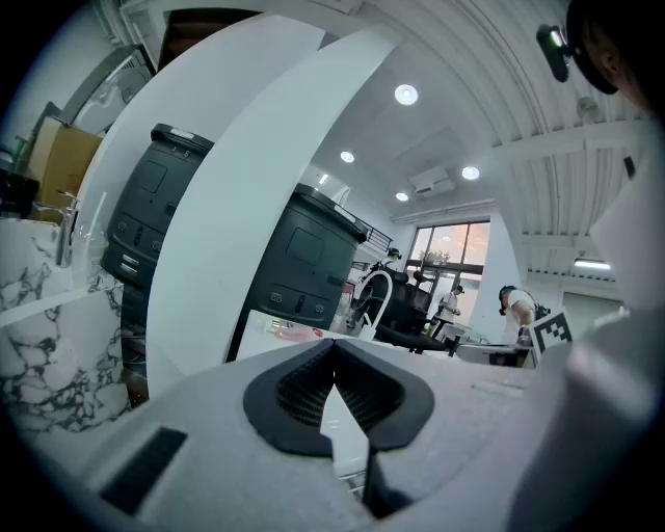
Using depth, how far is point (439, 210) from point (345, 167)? I'd say 3.95 metres.
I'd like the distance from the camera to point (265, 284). The camera is 0.61 metres from point (265, 284).
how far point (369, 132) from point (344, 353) The distance is about 5.71 metres.
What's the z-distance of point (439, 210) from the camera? Its depth is about 5.14 metres.
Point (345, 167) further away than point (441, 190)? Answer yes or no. yes
